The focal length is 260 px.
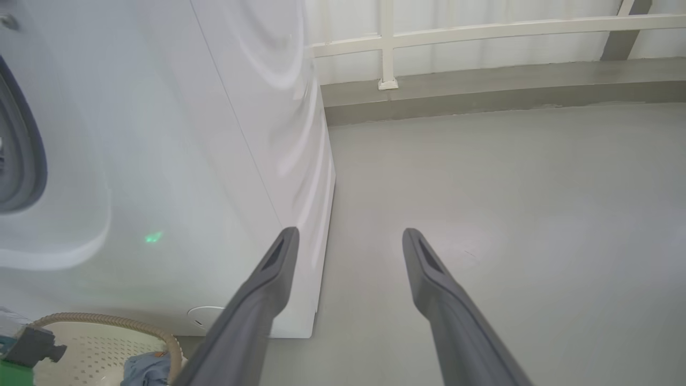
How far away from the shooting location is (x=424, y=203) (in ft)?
2.08

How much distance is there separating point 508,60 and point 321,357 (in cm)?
128.4

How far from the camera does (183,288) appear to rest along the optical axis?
1.025 feet

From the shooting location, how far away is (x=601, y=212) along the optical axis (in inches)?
21.08

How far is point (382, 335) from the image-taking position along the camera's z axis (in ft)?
1.37

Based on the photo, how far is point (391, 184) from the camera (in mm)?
708

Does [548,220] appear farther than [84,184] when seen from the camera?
Yes

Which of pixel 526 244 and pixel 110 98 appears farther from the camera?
pixel 526 244

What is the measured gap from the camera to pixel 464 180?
0.68 meters

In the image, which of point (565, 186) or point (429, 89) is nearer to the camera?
point (565, 186)

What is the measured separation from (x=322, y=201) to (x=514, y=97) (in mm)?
828

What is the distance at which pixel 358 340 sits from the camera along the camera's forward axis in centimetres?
41.8

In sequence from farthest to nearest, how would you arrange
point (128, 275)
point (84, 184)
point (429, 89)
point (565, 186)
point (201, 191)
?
1. point (429, 89)
2. point (565, 186)
3. point (128, 275)
4. point (84, 184)
5. point (201, 191)

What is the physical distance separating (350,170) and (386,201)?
18.0 cm

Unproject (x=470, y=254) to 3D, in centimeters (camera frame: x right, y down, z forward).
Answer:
(24.6, 8.2, 50.9)

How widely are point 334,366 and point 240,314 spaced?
1.266 feet

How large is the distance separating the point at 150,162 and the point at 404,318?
15.86 inches

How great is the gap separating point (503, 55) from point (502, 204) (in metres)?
0.82

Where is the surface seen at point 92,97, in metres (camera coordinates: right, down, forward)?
(-0.158, -0.072, 0.159)

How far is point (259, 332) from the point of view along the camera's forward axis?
70 mm

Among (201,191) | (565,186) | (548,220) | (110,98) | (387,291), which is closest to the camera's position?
(110,98)

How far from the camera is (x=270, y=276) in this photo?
0.268 ft

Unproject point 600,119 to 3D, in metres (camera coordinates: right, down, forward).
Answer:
(0.818, -0.295, 0.803)
